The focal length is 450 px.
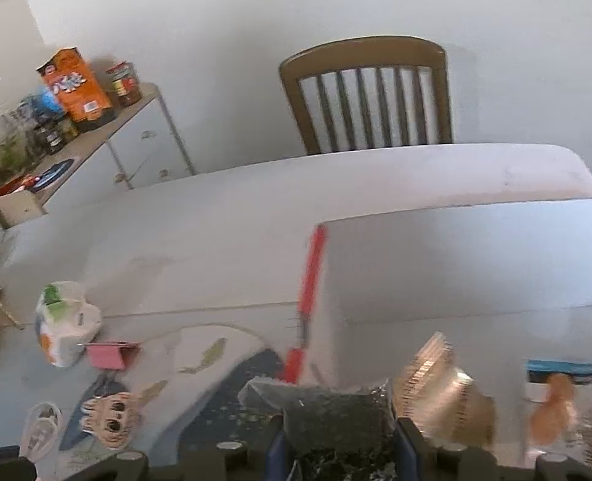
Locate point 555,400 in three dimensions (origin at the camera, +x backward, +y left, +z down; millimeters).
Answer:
(-261, -175, 103)

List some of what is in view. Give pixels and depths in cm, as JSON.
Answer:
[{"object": "shiny packet", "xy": [440, 392], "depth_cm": 24.9}, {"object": "black packet", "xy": [336, 429], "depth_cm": 12.3}]

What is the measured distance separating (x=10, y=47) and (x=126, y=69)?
1.359 feet

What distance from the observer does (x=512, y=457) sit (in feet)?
0.83

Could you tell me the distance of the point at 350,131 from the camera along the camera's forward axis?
51.49 inches

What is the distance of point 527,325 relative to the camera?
335 millimetres

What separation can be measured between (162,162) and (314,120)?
47.7 cm

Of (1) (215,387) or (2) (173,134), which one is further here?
(2) (173,134)

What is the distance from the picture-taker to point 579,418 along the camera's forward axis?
24.1cm

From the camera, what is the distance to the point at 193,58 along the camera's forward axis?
1280mm

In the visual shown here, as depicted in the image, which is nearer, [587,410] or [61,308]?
[587,410]

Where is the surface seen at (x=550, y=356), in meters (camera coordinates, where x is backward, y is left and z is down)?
(-0.306, -0.195, 0.084)

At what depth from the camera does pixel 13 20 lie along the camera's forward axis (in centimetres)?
115.4

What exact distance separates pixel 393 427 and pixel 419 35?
46.98 inches

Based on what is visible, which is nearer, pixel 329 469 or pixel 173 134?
pixel 329 469

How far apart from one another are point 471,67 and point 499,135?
22.4 cm

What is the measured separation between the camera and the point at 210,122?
1412 mm

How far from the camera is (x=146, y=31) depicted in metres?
1.24
